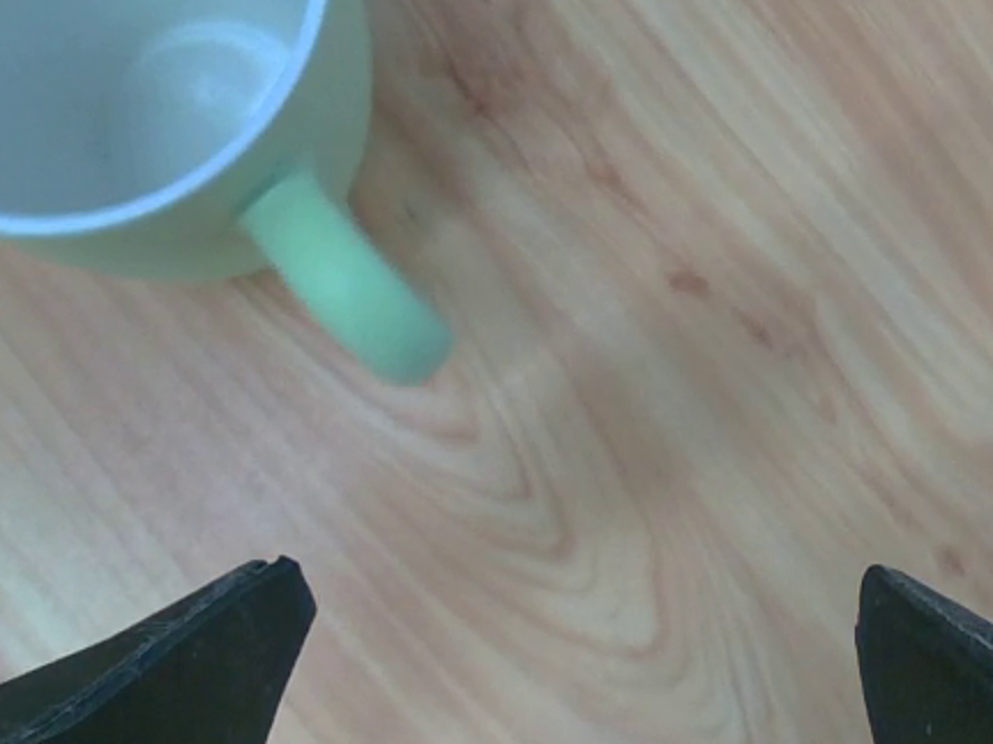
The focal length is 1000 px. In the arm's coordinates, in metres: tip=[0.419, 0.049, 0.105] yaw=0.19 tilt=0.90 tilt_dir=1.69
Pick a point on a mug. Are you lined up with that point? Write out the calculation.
Mug: at (74, 74)
Where the gripper would land, going straight down: (533, 543)
Error right in the picture ≈ -0.102 m
Error up in the picture ≈ 0.102 m
Picture right, in the arm's axes = (cos(yaw), sin(yaw)) = (cos(0.19), sin(0.19)) = (0.982, 0.189)
Picture up, in the arm's axes = (-sin(yaw), cos(yaw)) = (-0.189, 0.982)
Move = error right × picture right + error up × picture up = -0.102 × (0.982, 0.189) + 0.102 × (-0.189, 0.982) = (-0.119, 0.081) m
New position = tip + move = (0.419, 0.049) + (-0.119, 0.081) = (0.300, 0.130) m
Length of the move = √((-0.119)² + 0.081²) = 0.144 m
Lined up (within 0.02 m)? 0.144 ≥ 0.02, so no
